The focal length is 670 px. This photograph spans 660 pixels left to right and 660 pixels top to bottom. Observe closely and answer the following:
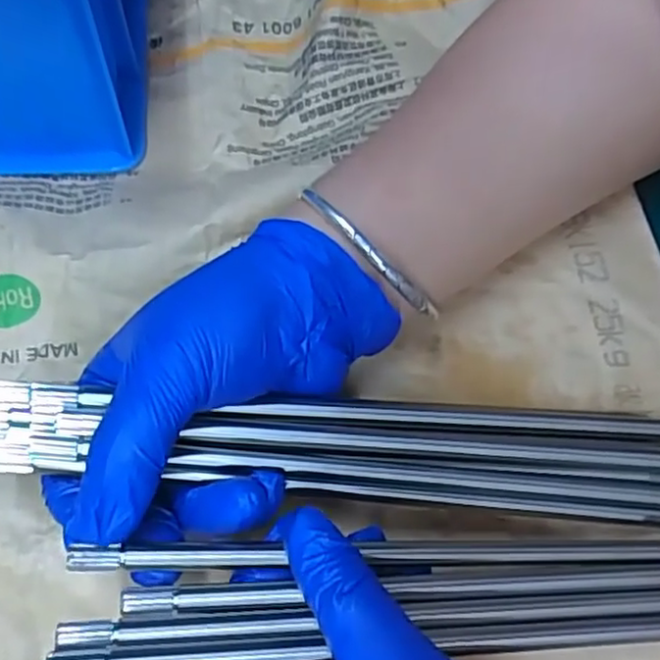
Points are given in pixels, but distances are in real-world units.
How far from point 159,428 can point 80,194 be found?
0.513ft

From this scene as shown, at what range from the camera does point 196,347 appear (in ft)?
0.627

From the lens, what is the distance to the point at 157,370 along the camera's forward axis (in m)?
0.186

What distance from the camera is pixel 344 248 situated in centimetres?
21.9

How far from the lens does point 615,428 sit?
0.247 meters

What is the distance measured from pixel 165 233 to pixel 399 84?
126mm

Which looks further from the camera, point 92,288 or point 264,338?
point 92,288

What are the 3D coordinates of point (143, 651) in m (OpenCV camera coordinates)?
(-0.047, 0.082, 0.165)

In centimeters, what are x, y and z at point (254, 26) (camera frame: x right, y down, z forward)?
(-3.7, -14.6, 33.3)

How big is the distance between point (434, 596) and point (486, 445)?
5.7 centimetres

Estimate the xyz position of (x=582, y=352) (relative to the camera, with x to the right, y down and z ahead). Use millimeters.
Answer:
(101, 9, 274)

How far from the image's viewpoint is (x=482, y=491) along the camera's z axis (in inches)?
9.02

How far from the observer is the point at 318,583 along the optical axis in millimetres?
177

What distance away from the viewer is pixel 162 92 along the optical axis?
12.60 inches

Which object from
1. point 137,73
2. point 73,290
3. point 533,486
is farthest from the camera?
point 137,73

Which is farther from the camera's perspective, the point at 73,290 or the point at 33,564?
the point at 73,290

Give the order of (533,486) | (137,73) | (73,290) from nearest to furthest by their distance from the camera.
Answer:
(533,486) < (73,290) < (137,73)

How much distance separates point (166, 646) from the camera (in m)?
0.168

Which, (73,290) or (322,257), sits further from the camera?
(73,290)

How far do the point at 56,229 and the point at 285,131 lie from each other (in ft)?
0.361

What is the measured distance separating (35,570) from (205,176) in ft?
0.567

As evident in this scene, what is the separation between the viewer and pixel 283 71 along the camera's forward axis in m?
0.324

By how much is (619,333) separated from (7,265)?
24.8 cm
